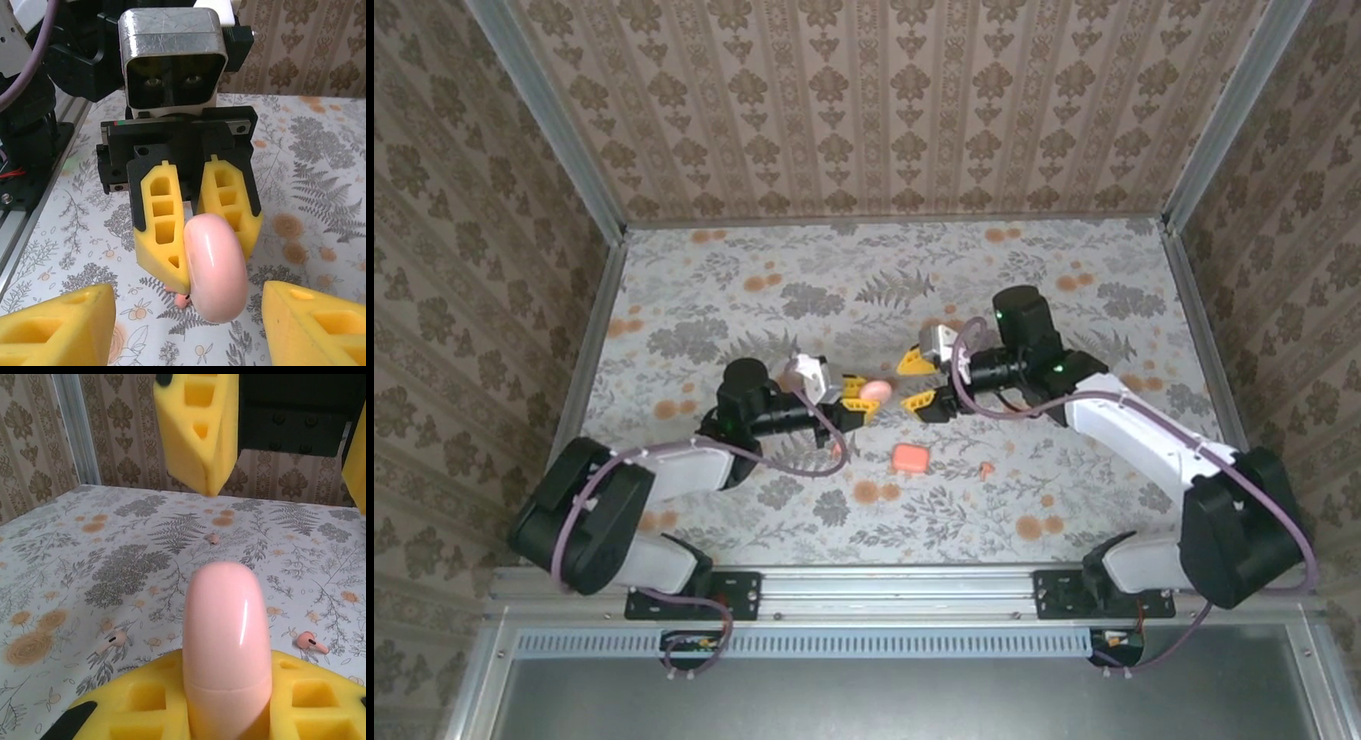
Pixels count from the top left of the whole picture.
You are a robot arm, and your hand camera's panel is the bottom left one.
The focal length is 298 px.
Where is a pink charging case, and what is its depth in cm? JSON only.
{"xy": [226, 641], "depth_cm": 6.1}
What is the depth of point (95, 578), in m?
0.412
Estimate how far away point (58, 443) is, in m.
0.708
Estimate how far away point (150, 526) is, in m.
0.549
